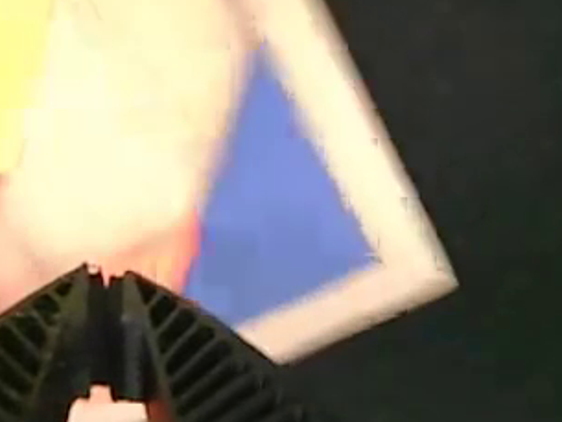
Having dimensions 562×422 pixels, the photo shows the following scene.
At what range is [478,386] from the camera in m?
0.194

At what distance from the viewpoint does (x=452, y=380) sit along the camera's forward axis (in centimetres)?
19.3

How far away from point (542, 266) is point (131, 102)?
0.302 feet

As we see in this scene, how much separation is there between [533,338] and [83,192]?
0.102 metres

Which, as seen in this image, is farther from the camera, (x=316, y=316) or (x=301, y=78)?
(x=316, y=316)

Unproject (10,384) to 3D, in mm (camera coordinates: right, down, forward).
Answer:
(-34, 22, 102)

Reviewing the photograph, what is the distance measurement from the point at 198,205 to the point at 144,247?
0.046 ft

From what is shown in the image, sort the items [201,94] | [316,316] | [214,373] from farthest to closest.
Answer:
[316,316]
[201,94]
[214,373]

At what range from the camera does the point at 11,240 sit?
159 mm

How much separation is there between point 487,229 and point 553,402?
0.048 m

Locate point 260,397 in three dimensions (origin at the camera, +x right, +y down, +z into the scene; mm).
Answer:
(-3, 22, 102)

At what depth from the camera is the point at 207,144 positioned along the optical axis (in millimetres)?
158

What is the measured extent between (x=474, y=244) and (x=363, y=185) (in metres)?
0.029

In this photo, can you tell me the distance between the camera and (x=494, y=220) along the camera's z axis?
17.7 cm

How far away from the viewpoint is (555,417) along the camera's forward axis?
0.660 feet

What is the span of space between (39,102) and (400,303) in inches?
3.38

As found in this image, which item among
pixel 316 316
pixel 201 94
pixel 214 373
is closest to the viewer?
pixel 214 373

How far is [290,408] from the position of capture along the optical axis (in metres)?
0.101

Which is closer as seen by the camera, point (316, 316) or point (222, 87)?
point (222, 87)

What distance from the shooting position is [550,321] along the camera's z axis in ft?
0.622

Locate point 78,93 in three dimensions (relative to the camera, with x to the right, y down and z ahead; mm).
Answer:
(-37, -22, 150)

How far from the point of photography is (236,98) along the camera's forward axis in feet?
0.508

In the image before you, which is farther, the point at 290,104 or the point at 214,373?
the point at 290,104
